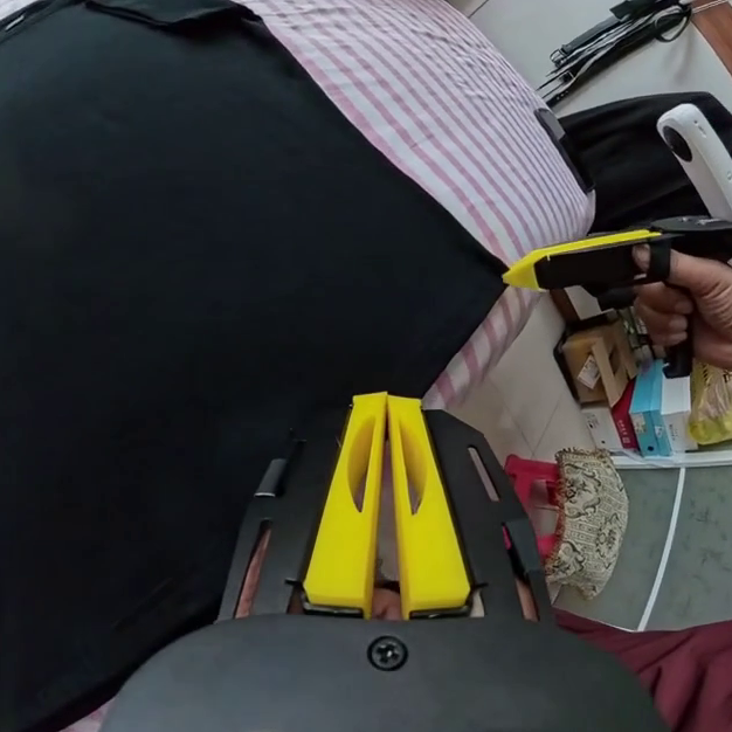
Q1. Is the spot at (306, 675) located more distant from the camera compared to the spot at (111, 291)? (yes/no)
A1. no

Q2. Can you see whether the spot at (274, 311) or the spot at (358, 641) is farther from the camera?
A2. the spot at (274, 311)

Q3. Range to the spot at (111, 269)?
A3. 0.140 m

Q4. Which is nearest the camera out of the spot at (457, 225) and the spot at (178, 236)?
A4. the spot at (178, 236)

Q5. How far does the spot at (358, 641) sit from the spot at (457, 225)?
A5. 0.279 m

